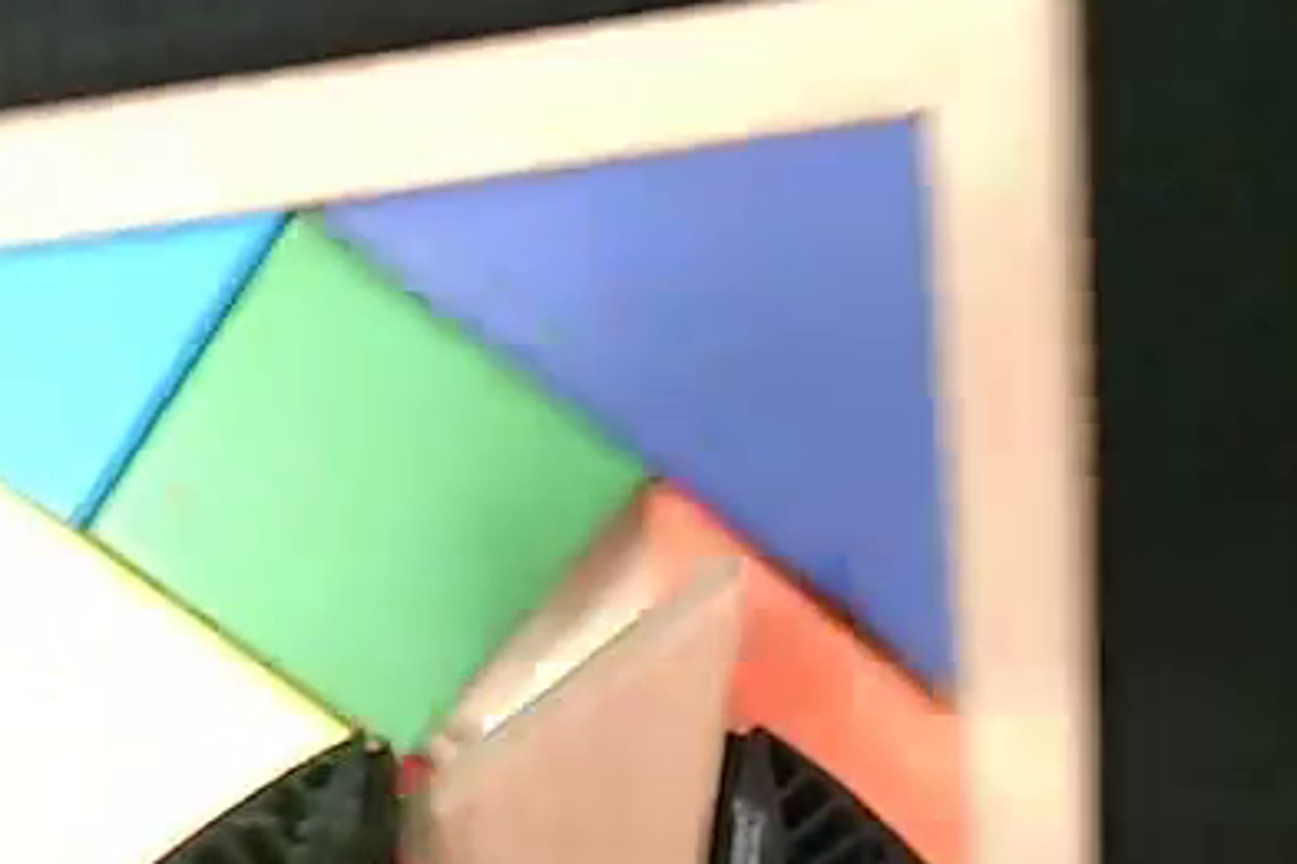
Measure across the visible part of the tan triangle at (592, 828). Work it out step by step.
True span ≈ 2.6 cm
Opposite edges: (409, 806), (705, 842)
Apparent span = √((705 − 409)² + (842 − 806)²) = 298 px
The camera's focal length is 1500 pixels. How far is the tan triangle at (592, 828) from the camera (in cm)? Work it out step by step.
Depth = focal length × true span ÷ apparent span = 1500 × 2.6 ÷ 298 = 13.1 cm
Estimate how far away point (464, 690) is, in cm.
14.8
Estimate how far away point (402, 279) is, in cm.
13.4
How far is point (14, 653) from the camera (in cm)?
15.1
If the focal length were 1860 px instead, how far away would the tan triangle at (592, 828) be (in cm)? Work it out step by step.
Depth = focal length × true span ÷ apparent span = 1860 × 2.6 ÷ 298 = 16.2 cm
